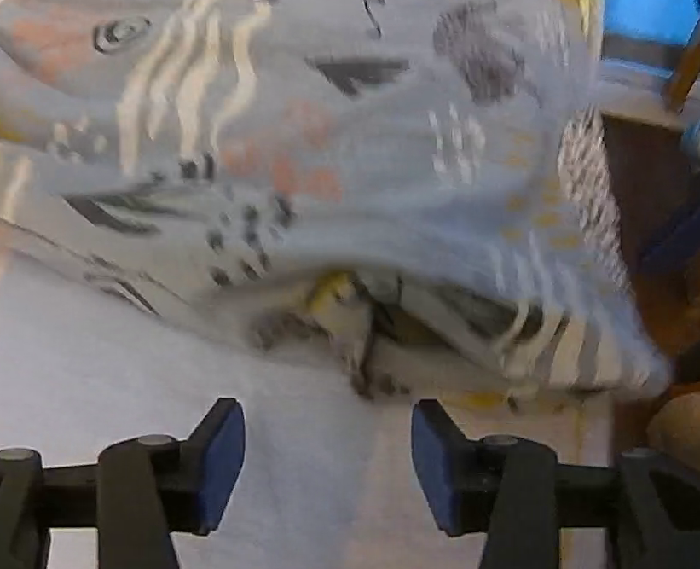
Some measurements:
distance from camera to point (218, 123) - 24.6 cm
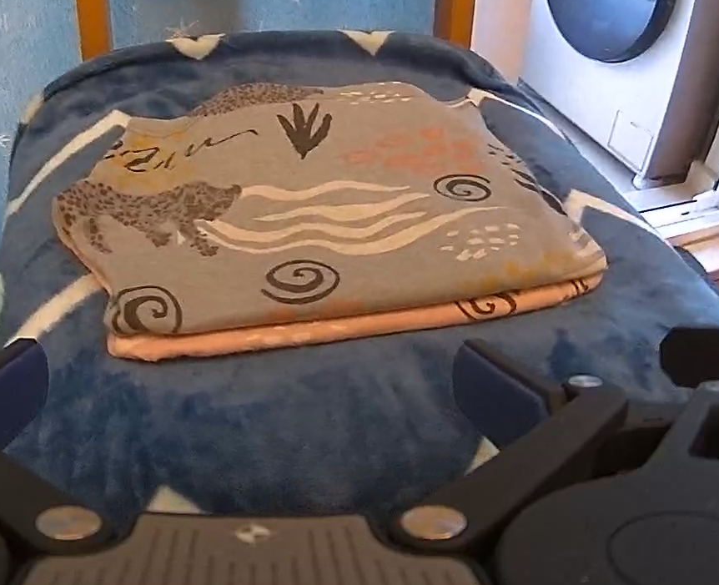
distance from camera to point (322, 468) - 25.8 cm
